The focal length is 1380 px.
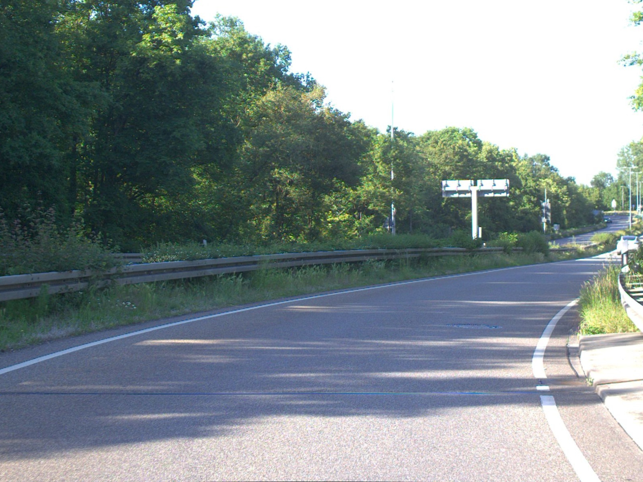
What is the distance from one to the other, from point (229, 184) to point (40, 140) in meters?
23.9

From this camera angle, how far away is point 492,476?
856 cm

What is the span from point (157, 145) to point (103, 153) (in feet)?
6.69

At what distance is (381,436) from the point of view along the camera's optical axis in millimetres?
10033

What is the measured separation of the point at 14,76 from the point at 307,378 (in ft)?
86.2

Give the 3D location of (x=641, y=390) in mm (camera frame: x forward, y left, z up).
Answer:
(12830, -2972, -1377)

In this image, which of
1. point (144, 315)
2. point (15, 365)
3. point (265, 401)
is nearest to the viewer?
point (265, 401)

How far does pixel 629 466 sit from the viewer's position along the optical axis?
9.12 m

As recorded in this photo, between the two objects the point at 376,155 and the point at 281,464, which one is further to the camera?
the point at 376,155

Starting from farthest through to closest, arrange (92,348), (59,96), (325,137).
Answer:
(325,137), (59,96), (92,348)

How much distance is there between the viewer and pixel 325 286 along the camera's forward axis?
103 feet

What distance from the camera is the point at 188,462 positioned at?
28.3ft

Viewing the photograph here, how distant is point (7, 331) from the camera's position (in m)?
15.5

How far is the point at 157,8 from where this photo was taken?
168 feet

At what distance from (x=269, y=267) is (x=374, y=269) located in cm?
1092

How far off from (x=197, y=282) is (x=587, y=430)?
1471cm

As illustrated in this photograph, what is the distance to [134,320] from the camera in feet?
62.2

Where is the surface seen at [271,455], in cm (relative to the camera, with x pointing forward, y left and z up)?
(897, 32, -139)

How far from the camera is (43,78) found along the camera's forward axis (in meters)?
40.4

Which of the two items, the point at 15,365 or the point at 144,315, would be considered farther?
the point at 144,315

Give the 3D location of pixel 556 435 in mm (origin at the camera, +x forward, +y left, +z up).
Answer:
(10372, -1765, -1451)

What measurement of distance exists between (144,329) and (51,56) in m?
22.5

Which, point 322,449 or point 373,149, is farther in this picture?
point 373,149
